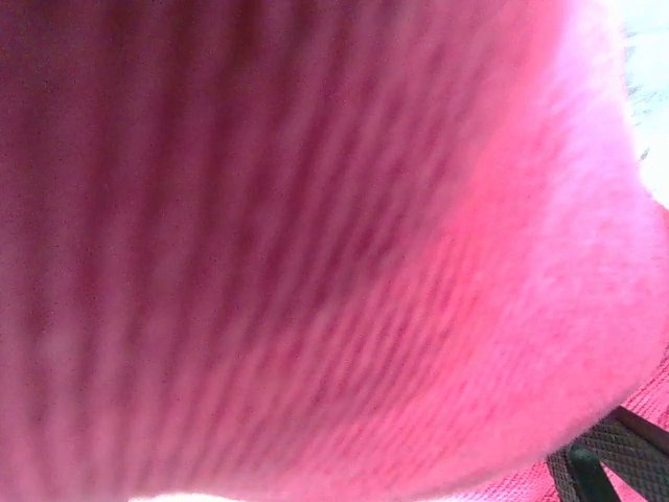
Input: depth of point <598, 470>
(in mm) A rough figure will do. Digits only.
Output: 80
